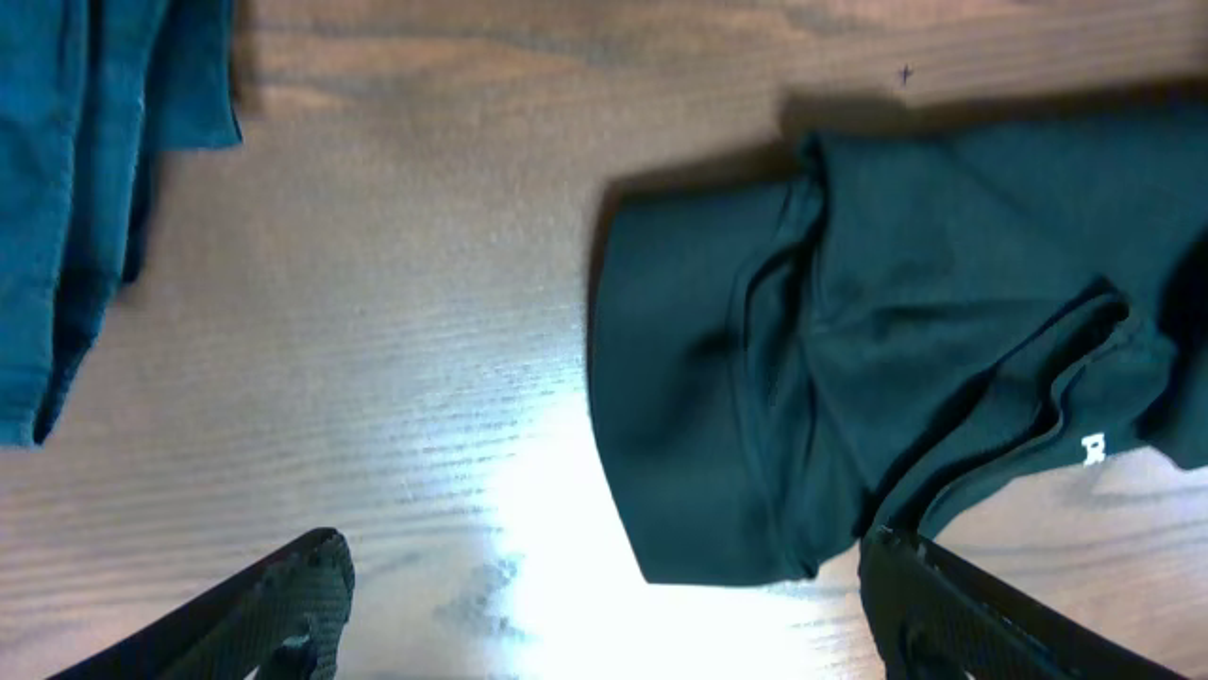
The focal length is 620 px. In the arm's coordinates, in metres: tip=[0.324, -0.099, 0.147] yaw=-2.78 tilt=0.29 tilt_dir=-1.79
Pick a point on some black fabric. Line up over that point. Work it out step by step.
Black fabric: pixel (895, 320)
Spot straight below the gripper: (543, 341)
Offset right in the picture ≈ 0.150 m
Offset up in the picture ≈ 0.007 m
Picture right, in the arm's axes = (cos(yaw), sin(yaw)) = (cos(-2.78), sin(-2.78)) = (-0.935, -0.354)
Picture up, in the arm's axes = (-sin(yaw), cos(yaw)) = (0.354, -0.935)
Move = offset right × picture right + offset up × picture up = 0.150 × (-0.935, -0.354) + 0.007 × (0.354, -0.935) = (-0.138, -0.060) m
Goal = tip + move = (0.324, -0.099) + (-0.138, -0.060) = (0.186, -0.159) m
Length of the move = √((-0.138)² + (-0.060)²) = 0.150 m
Lined up already (within 0.02 m)? 0.150 ≥ 0.02, so no
